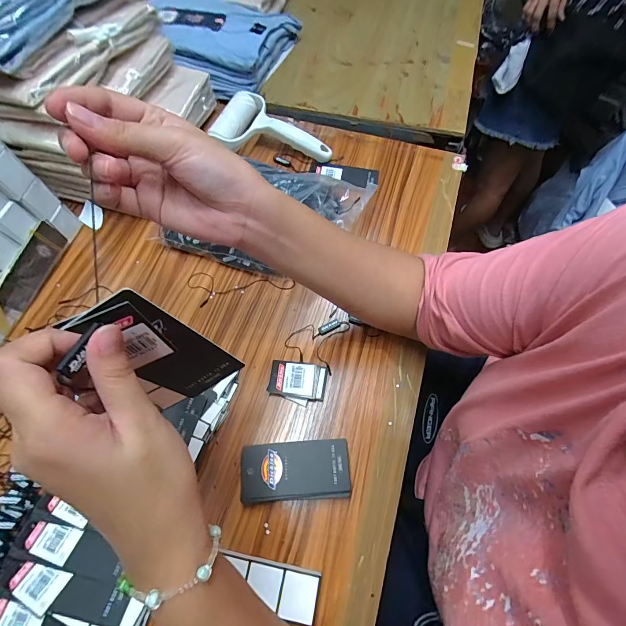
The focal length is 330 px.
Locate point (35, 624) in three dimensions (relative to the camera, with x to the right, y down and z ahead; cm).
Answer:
(-22.9, 25.7, 27.8)

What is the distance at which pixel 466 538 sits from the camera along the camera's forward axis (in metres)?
0.266

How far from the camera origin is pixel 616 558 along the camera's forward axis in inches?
5.87

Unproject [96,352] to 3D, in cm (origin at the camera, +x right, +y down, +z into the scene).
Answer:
(-10.3, 1.9, 16.1)

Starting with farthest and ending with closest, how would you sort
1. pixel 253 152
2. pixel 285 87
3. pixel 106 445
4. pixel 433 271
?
1. pixel 285 87
2. pixel 253 152
3. pixel 433 271
4. pixel 106 445

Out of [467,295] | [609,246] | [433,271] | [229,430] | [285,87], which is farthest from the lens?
[285,87]

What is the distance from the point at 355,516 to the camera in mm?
333

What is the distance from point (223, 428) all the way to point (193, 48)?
59.5 cm

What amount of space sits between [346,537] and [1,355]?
1.048 feet

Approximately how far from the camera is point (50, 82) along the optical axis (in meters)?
0.393

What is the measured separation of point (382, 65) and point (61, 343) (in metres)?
0.696

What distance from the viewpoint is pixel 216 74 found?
56.4cm

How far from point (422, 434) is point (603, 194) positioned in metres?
0.808

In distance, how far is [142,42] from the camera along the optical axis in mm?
485

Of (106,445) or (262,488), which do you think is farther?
(262,488)

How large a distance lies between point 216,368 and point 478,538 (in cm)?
23.9

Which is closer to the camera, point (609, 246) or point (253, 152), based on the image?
point (609, 246)

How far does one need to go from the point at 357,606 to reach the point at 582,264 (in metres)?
0.337

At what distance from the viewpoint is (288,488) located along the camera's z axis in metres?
0.329

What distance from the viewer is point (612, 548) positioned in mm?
152

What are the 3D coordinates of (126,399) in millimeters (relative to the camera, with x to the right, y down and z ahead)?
(-90, 42, 164)

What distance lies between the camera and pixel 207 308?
43.7cm

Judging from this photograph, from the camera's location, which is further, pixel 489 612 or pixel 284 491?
pixel 284 491
